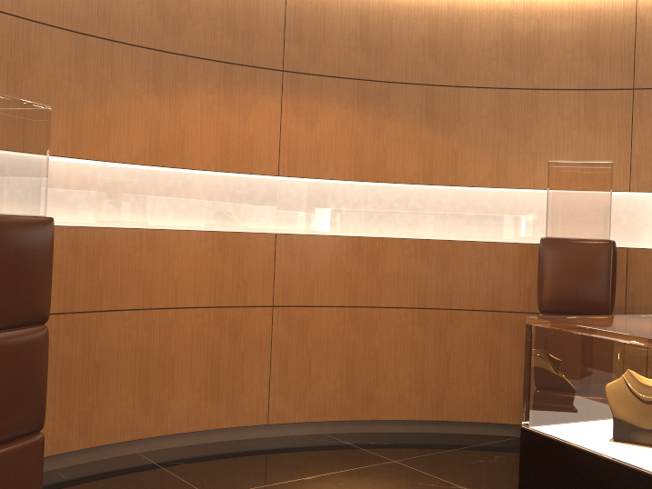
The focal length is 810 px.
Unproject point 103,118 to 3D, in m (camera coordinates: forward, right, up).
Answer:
(4.96, -1.36, 0.77)

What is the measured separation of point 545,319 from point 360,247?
10.8ft

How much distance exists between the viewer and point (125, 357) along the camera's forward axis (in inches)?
203

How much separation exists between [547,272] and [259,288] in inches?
77.3

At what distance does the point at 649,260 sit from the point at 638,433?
3.71m

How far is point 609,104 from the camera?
5.78 meters

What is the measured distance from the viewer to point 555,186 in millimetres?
5131

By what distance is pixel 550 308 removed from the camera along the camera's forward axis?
511cm

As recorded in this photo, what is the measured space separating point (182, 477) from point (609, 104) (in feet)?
12.8

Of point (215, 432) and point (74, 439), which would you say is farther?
point (215, 432)

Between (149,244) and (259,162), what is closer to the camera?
(149,244)

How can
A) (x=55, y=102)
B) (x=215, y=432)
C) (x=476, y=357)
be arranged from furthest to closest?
1. (x=476, y=357)
2. (x=215, y=432)
3. (x=55, y=102)

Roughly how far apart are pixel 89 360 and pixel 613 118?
13.0ft

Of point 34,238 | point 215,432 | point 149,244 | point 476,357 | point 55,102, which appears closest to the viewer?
point 34,238

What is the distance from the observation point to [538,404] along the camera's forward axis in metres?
2.67

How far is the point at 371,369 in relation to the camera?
5.94 meters

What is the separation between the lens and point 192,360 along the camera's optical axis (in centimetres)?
544

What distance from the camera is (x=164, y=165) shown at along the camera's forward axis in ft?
17.3

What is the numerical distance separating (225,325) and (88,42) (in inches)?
80.2

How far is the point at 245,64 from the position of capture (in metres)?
5.56

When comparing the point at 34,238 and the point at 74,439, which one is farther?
the point at 74,439

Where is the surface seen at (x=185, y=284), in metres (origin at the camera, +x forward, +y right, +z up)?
(5.39, -0.92, -0.26)

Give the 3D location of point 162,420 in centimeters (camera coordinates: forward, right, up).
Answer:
(534, -106, -114)
